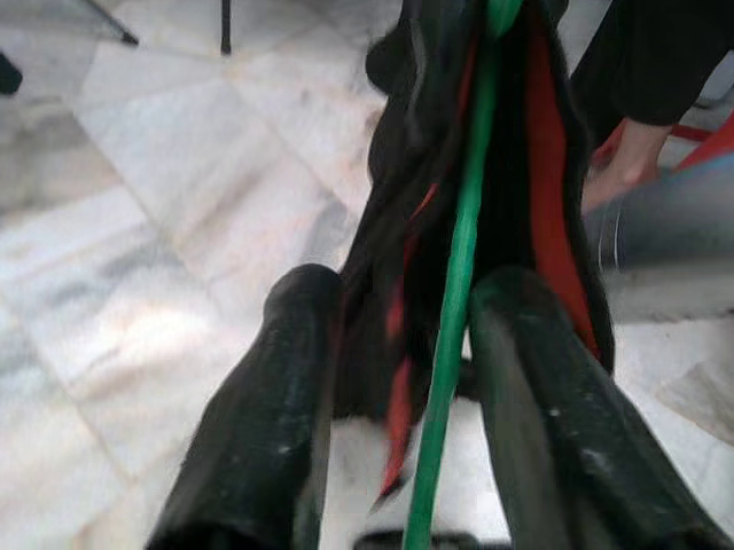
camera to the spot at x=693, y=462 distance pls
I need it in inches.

It's roughly 31.7 inches from the lens.

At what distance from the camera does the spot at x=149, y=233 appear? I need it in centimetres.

Maybe 87.3 centimetres.

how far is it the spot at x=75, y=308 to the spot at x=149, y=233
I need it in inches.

Straight line: 7.3 inches.

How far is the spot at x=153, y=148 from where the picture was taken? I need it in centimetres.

Close to 95.2 centimetres.

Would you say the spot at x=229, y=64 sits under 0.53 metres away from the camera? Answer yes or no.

No

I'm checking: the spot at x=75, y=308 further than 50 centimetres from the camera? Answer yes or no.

Yes

